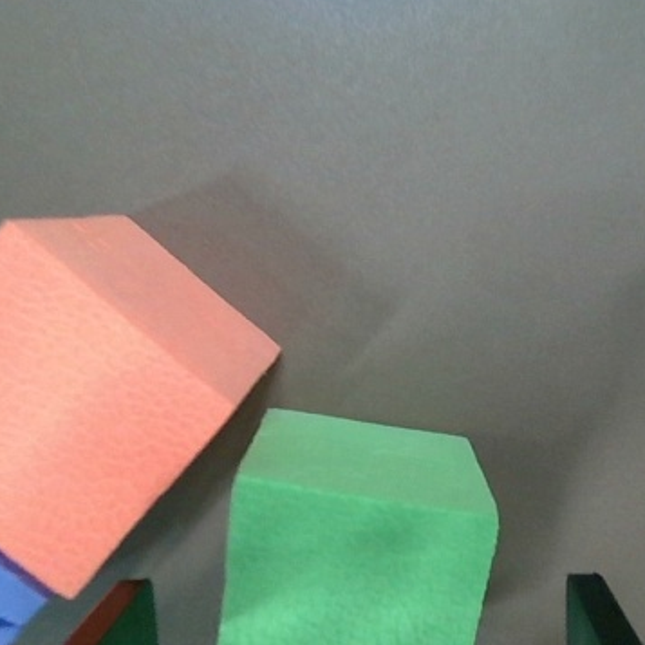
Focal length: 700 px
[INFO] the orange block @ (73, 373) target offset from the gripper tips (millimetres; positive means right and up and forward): (-58, +53, -16)
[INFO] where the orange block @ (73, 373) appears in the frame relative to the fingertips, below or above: above
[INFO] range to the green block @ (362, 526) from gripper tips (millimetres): 21
